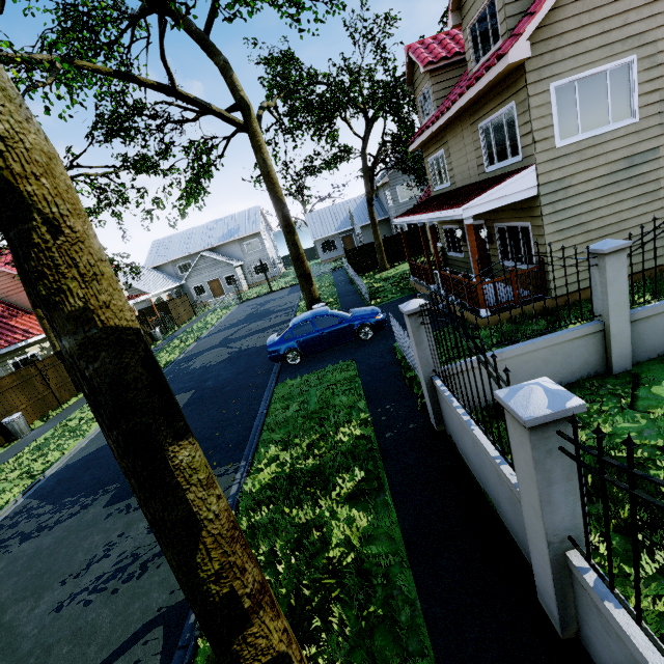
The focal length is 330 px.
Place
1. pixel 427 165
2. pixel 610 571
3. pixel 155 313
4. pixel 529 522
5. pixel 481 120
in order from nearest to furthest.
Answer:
1. pixel 610 571
2. pixel 529 522
3. pixel 481 120
4. pixel 427 165
5. pixel 155 313

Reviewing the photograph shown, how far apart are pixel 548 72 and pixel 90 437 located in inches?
677

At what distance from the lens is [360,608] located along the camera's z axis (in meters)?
3.83

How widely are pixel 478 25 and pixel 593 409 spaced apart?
9977 mm

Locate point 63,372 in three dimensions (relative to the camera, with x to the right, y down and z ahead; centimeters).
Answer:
(-1385, 212, 1714)

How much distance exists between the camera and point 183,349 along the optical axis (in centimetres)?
2102

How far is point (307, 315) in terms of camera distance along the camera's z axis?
1216cm

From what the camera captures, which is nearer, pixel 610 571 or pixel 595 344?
pixel 610 571

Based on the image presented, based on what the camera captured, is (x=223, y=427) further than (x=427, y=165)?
No

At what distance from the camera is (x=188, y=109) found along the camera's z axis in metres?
16.8

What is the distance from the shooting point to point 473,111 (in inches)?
400

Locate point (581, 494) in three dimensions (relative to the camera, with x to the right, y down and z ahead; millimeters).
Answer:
(1697, 1104, 2258)

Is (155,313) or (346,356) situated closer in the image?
(346,356)

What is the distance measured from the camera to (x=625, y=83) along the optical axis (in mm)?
7809

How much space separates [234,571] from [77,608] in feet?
15.6

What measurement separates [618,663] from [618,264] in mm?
5317

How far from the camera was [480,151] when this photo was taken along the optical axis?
10469 mm

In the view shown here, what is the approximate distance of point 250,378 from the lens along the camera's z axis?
12359 mm

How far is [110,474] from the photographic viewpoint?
8766mm

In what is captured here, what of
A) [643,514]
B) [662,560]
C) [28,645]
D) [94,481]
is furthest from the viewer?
[94,481]

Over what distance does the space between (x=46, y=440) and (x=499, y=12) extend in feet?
63.7

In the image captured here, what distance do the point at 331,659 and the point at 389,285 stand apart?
16651 millimetres

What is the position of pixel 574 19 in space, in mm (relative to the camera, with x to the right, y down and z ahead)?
(5373, -6938, 7363)
